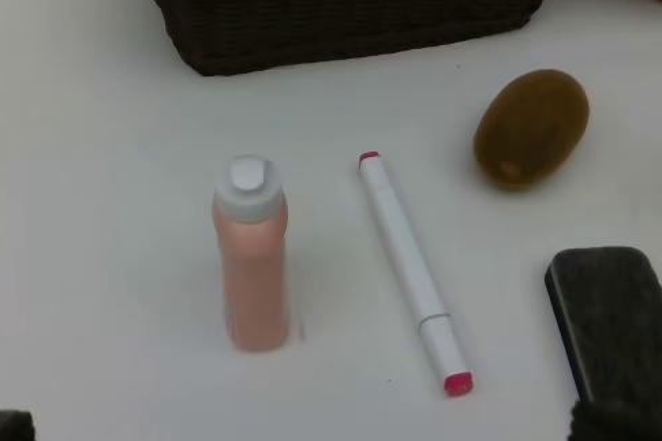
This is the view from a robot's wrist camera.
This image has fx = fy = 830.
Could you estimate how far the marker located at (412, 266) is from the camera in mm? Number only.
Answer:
444
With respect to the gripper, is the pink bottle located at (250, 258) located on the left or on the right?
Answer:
left
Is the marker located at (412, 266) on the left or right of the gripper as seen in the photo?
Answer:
right
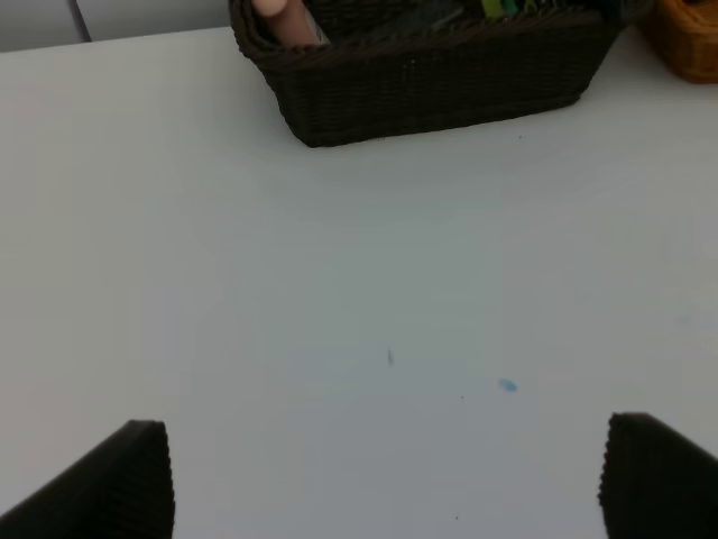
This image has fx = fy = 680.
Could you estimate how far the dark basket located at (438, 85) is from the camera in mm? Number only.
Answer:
505
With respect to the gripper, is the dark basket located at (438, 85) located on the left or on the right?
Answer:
right
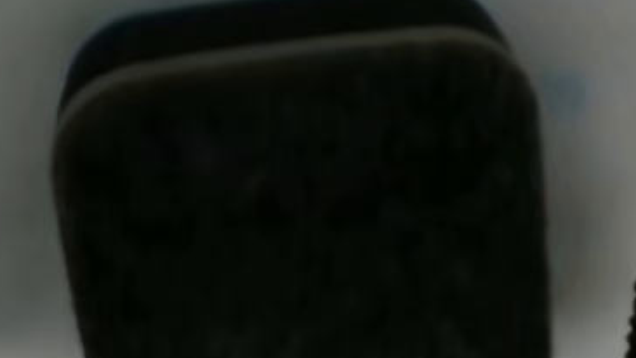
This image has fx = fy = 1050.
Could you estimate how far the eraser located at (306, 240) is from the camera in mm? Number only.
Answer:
110
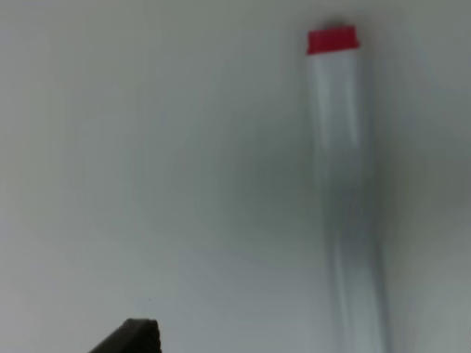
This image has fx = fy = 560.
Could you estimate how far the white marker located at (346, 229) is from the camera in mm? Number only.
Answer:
166
